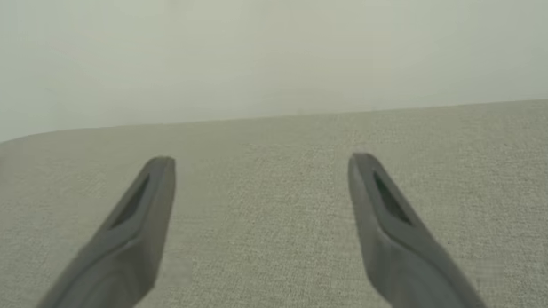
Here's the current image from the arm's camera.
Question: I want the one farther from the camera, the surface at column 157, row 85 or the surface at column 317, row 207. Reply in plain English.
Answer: The surface at column 157, row 85 is farther.

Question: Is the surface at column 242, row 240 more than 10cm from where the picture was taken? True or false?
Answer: True

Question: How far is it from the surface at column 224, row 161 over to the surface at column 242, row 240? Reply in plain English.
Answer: Somewhere around 11.5cm.

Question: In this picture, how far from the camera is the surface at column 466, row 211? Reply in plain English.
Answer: I'd estimate 26.3cm.

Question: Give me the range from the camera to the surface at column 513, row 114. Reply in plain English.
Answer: The surface at column 513, row 114 sits about 36.6cm away.

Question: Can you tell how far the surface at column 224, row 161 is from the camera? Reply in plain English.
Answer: The depth is 38.8cm.

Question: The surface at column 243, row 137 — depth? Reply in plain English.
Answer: Looks like 43.1cm.

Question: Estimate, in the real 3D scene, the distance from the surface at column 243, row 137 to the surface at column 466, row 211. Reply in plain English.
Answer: They're about 22.9cm apart.

